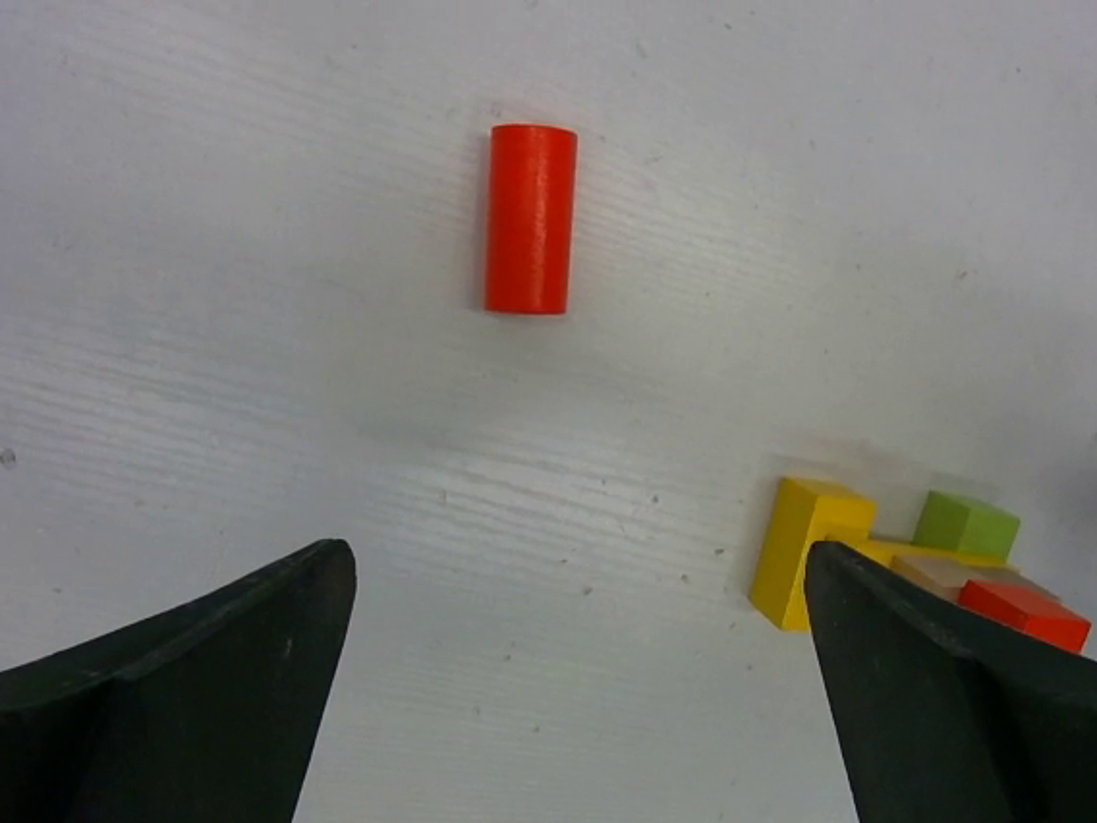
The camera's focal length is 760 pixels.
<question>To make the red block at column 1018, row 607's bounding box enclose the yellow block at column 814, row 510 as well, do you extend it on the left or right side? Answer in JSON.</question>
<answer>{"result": "left"}</answer>
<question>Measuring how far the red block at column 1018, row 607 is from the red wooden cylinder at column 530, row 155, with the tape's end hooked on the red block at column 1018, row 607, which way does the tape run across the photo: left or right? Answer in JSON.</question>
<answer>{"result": "left"}</answer>
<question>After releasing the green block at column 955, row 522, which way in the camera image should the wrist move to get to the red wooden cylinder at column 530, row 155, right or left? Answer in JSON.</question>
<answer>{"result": "left"}</answer>
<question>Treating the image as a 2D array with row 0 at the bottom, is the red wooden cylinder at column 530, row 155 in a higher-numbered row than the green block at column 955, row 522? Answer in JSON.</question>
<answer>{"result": "yes"}</answer>
